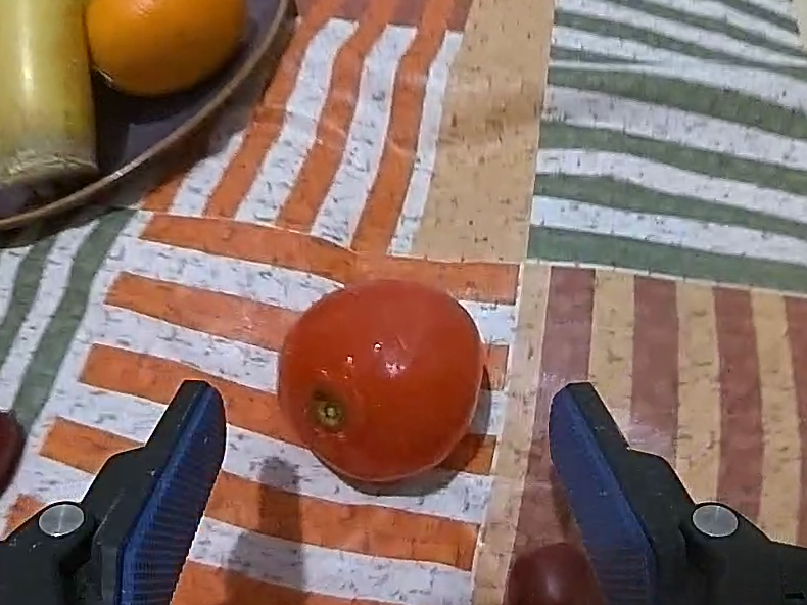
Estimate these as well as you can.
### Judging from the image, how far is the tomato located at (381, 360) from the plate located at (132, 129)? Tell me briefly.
Somewhere around 15.3 centimeters.

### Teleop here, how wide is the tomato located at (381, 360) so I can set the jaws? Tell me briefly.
4.5 centimeters or so.

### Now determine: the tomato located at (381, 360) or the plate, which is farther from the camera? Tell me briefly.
Probably the plate.

